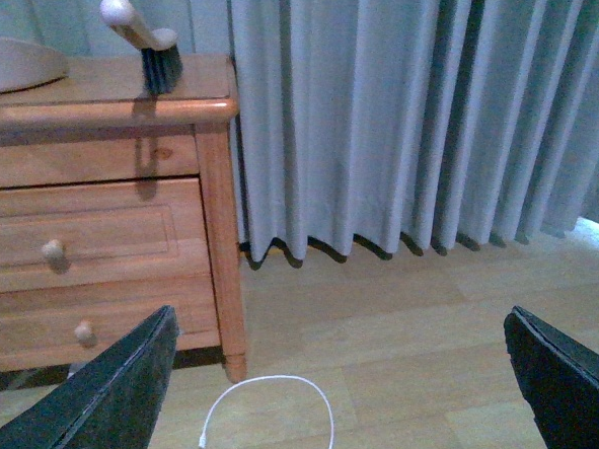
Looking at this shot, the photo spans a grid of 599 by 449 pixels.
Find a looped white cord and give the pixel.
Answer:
(273, 377)

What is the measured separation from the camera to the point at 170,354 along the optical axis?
9.8 cm

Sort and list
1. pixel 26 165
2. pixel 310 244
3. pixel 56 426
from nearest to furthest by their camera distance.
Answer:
pixel 56 426, pixel 26 165, pixel 310 244

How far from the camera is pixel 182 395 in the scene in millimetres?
715

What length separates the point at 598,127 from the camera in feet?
2.96

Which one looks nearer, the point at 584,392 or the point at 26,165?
the point at 584,392

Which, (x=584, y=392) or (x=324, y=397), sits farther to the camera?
(x=324, y=397)

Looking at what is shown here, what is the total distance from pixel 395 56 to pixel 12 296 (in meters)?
0.77

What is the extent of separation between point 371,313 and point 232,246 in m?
0.50

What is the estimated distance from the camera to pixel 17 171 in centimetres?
47.0

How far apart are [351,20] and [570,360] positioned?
811 mm

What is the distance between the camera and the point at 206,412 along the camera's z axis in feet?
2.26

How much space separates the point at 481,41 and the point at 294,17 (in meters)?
0.37

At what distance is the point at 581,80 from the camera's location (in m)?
0.84

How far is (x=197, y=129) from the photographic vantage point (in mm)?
470

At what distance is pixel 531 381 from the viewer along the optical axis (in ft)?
0.29

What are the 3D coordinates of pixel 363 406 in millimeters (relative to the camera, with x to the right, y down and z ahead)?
(114, 326, 711)

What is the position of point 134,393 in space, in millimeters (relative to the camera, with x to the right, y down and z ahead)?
(-33, 34, 81)
